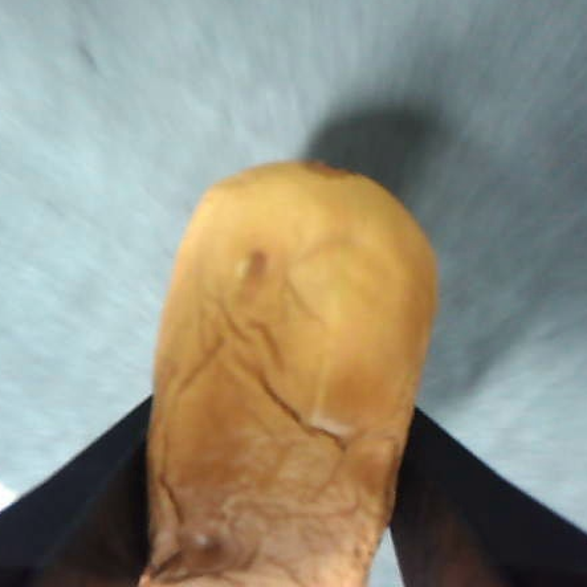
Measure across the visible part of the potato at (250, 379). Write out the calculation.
Real span ≈ 4.3 cm
Endpoints: (155, 360), (412, 413)
Apparent span = √((412 − 155)² + (413 − 360)²) = 262 px
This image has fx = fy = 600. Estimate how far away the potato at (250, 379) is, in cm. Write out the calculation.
Depth = focal length × real span ÷ apparent span = 600 × 4.3 ÷ 262 = 9.8 cm
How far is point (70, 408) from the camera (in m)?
0.192
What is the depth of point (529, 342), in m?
0.147
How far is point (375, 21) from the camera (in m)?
0.133
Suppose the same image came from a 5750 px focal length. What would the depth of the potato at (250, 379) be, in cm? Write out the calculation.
Depth = focal length × real span ÷ apparent span = 5750 × 4.3 ÷ 262 = 94.4 cm
